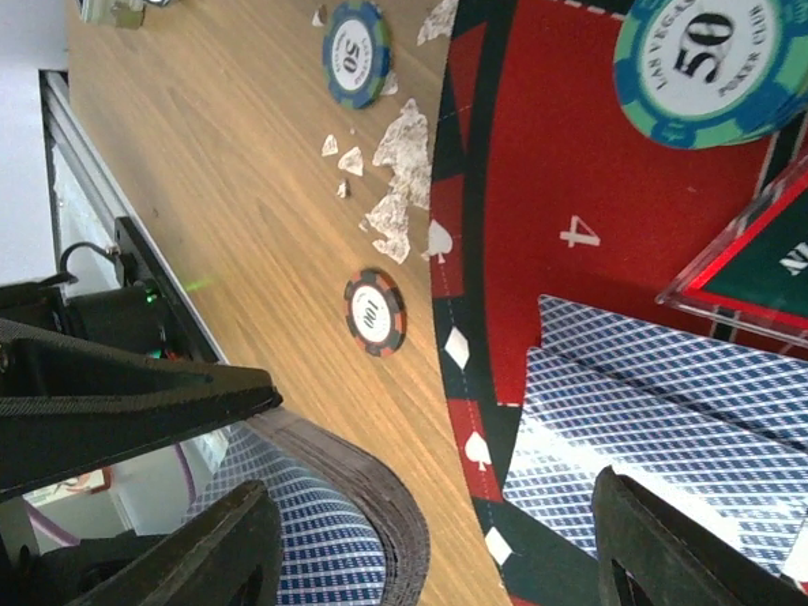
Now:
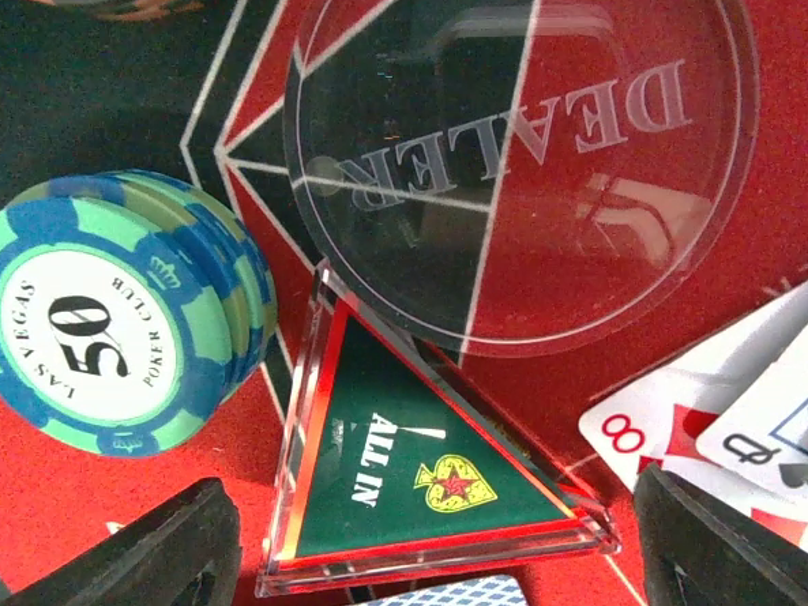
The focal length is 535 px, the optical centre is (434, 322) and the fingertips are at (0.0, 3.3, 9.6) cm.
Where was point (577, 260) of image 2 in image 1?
out of view
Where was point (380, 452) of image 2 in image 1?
out of view
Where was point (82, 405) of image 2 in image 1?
[663, 96]
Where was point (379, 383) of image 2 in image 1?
out of view
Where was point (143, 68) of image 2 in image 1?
out of view
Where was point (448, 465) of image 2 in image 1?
out of view
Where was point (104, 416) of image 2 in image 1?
[672, 108]
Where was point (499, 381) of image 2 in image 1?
out of view
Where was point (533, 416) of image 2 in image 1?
out of view
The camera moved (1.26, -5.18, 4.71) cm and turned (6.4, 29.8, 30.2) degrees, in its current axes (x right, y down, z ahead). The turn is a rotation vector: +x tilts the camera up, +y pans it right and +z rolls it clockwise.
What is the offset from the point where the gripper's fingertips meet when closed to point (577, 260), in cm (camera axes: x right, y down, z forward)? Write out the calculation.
Same point in image 1: out of view, so can't triangulate
Depth by eye ≈ 7.7 cm
Right of the camera = (x − centre x) × depth ÷ focal length = (577 − 434) × 7.7 ÷ 535 = 2.1 cm
Down from the camera = (y − centre y) × depth ÷ focal length = (260 − 322) × 7.7 ÷ 535 = -0.9 cm
From the fingertips = (right, down, depth) − fingertips = (2.1, -0.9, 7.7) − (0.0, 3.3, 9.6) = (2.1, -4.2, -1.9) cm
Between the fingers? no
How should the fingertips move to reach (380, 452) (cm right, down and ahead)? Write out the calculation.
Same point in image 1: out of view, so can't triangulate
Depth by eye ≈ 9.3 cm
Right of the camera = (x − centre x) × depth ÷ focal length = (380 − 434) × 9.3 ÷ 535 = -0.9 cm
Down from the camera = (y − centre y) × depth ÷ focal length = (452 − 322) × 9.3 ÷ 535 = 2.3 cm
From the fingertips = (right, down, depth) − fingertips = (-0.9, 2.3, 9.3) − (0.0, 3.3, 9.6) = (-0.9, -1.0, -0.3) cm
Between the fingers? maybe
